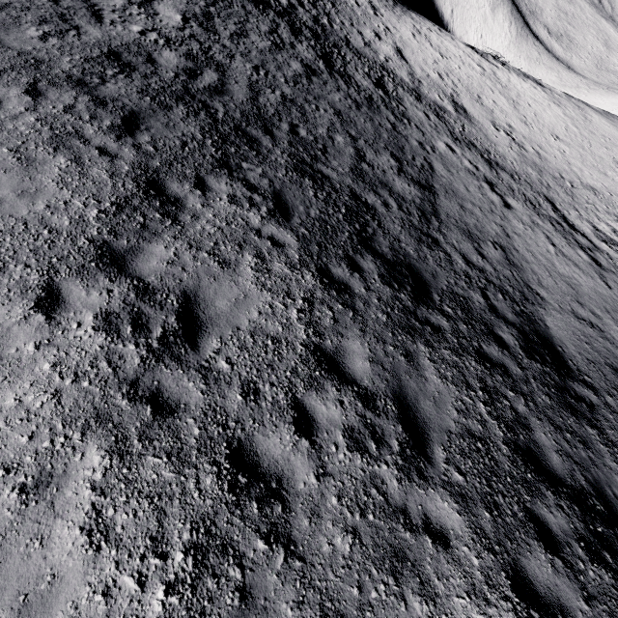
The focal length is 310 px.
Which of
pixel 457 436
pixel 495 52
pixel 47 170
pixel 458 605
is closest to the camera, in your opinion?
pixel 458 605

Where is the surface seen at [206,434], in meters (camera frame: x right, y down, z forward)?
(-1.36, 1.65, 4.09)

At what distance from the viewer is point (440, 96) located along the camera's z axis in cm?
2108

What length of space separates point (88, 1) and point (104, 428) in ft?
46.1

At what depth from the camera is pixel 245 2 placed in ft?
52.0

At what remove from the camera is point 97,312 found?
465cm

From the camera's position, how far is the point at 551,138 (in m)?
23.4

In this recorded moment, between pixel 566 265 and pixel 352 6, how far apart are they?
2424 centimetres

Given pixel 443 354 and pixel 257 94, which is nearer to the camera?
pixel 443 354

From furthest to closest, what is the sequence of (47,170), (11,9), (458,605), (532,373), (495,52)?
1. (495,52)
2. (11,9)
3. (532,373)
4. (47,170)
5. (458,605)

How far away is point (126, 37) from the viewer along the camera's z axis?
9.86 m

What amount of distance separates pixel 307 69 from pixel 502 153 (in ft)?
43.7

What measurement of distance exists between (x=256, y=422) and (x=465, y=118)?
24311mm

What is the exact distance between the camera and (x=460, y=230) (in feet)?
37.1

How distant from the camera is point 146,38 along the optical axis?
33.8 ft

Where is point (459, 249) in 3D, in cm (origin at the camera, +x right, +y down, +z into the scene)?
(502, -198, 1032)

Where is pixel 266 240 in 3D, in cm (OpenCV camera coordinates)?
(-94, -152, 688)

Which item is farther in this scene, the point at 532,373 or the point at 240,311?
the point at 532,373

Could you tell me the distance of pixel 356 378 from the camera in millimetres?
5453

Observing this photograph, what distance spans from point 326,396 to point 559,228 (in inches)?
664

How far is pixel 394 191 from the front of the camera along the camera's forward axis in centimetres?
1116

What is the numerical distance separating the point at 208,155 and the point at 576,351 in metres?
11.5

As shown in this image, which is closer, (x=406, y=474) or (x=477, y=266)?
(x=406, y=474)
